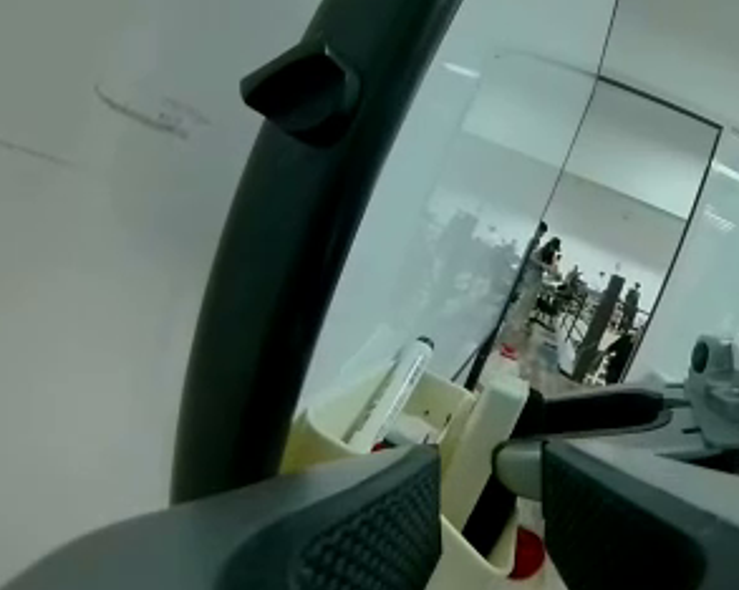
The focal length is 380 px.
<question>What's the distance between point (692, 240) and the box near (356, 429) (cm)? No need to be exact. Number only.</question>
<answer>229</answer>
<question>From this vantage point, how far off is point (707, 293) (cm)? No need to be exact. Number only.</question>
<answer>157</answer>
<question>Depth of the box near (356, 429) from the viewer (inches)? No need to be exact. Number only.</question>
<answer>8</answer>
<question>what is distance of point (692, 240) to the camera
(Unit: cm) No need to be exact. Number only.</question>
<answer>160</answer>
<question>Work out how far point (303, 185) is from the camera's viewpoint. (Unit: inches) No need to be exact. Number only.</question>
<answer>4</answer>
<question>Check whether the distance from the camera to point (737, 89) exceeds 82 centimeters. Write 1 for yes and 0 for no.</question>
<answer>1</answer>
